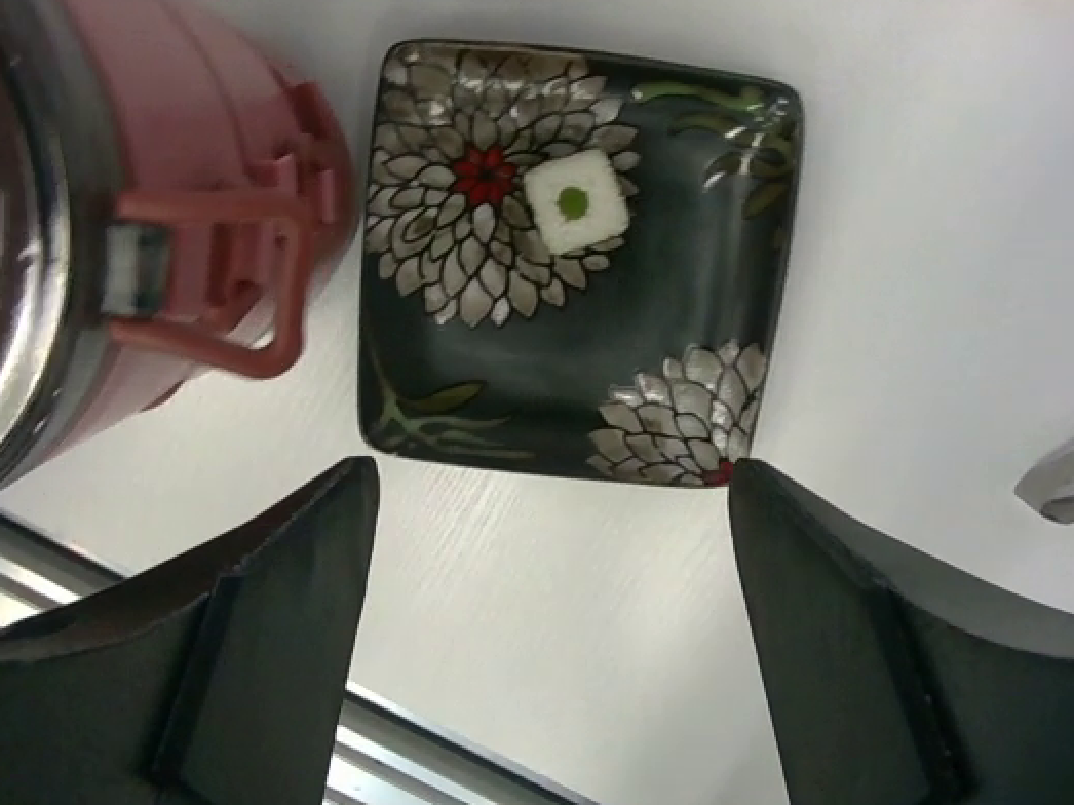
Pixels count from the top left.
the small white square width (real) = 3.9 cm
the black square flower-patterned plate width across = 19.4 cm
